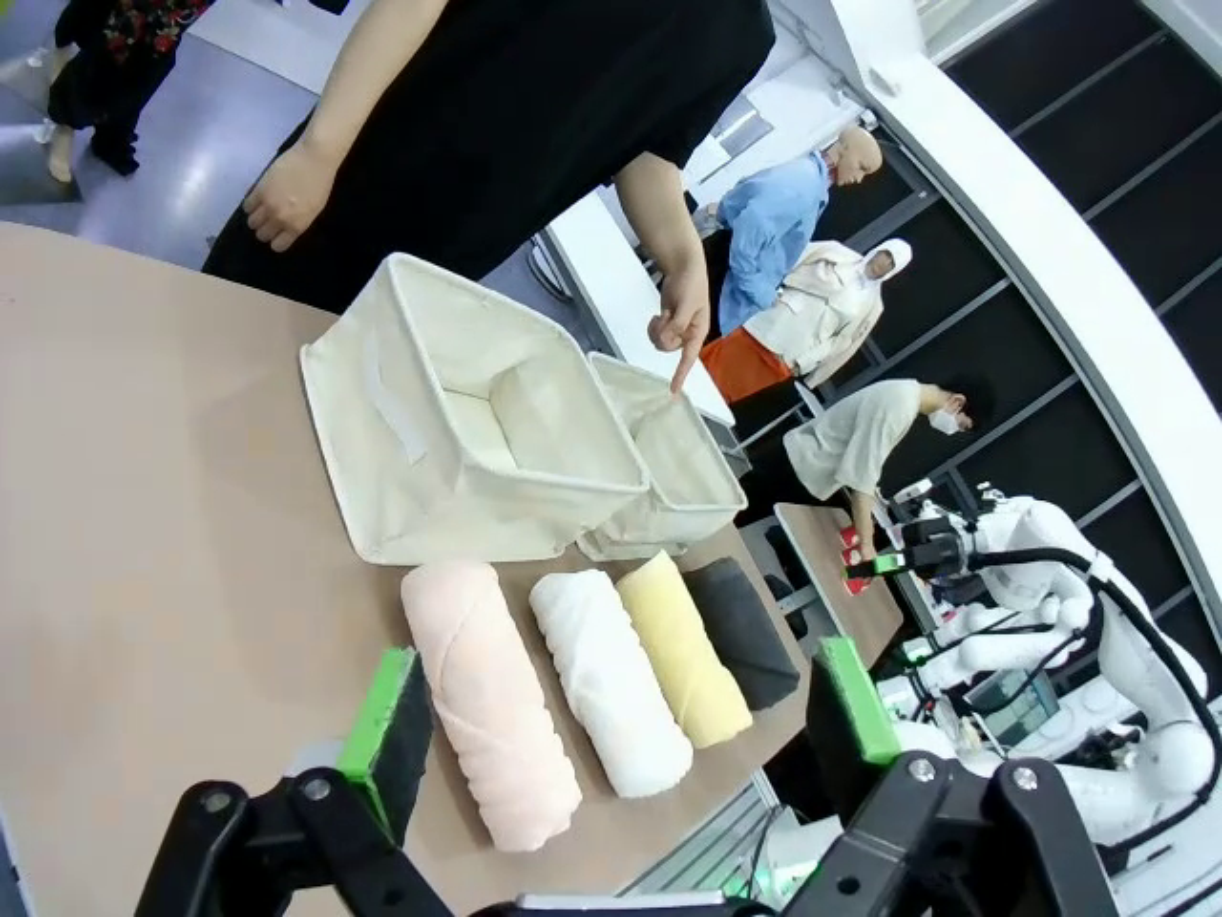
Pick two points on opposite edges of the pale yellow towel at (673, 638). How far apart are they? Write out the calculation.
True size ≈ 20.8 cm
Opposite edges: (638, 569), (726, 740)
Size in pixels = sqrt((726 - 638)^2 + (740 - 569)^2) = 192 px
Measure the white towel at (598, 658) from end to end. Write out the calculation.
True size ≈ 21.5 cm
Opposite edges: (557, 573), (662, 791)
Size in pixels = sqrt((662 - 557)^2 + (791 - 573)^2) = 242 px
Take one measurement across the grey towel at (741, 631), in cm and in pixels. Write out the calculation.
True size ≈ 20.4 cm
Opposite edges: (709, 566), (777, 702)
Size in pixels = sqrt((777 - 709)^2 + (702 - 566)^2) = 152 px
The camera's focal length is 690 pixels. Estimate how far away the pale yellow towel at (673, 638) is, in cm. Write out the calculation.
Depth = focal length * true size / size in pixels = 690 * 20.8 / 192 = 74.8 cm
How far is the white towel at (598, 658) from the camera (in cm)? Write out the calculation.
Depth = focal length * true size / size in pixels = 690 * 21.5 / 242 = 61.3 cm
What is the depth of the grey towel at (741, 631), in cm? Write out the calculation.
Depth = focal length * true size / size in pixels = 690 * 20.4 / 152 = 92.6 cm
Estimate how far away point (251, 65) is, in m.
2.13
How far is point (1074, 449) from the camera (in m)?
3.55
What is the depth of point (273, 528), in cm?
45.1
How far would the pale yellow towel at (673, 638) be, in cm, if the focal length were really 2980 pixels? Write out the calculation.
Depth = focal length * true size / size in pixels = 2980 * 20.8 / 192 = 322.8 cm
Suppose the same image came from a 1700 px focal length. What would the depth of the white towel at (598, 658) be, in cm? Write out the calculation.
Depth = focal length * true size / size in pixels = 1700 * 21.5 / 242 = 151.0 cm
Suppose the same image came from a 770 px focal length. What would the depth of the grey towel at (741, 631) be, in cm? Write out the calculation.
Depth = focal length * true size / size in pixels = 770 * 20.4 / 152 = 103.3 cm
